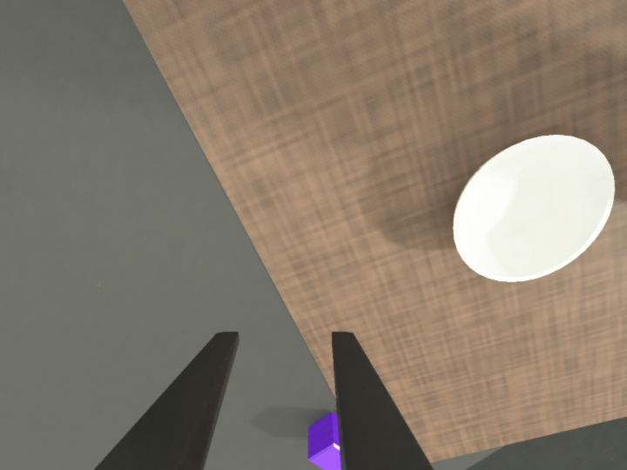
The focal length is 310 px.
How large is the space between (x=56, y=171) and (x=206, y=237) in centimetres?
9.4

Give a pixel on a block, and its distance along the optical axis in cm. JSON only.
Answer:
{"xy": [325, 443], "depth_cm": 24.7}

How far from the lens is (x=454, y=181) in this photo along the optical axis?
0.185 m

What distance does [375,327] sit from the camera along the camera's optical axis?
229 millimetres

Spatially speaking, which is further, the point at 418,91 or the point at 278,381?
the point at 278,381

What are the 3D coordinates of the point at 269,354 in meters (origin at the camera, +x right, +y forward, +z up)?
(-0.035, 0.241, -0.094)

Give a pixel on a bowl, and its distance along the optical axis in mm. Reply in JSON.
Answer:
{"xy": [533, 208], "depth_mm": 187}

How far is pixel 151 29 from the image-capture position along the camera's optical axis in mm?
153

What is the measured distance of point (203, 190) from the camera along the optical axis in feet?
0.614

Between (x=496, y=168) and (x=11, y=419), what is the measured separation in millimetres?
434

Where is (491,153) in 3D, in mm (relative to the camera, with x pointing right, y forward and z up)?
(104, 178, 47)

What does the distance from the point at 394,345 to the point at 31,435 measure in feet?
1.107

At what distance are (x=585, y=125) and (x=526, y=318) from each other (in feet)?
0.441

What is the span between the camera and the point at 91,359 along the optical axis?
0.796 feet

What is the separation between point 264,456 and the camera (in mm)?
293

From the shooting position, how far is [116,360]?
0.797ft

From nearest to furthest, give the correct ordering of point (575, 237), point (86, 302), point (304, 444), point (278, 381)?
point (575, 237) < point (86, 302) < point (278, 381) < point (304, 444)

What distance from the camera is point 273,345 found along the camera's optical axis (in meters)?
0.237

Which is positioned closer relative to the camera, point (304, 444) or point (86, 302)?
point (86, 302)
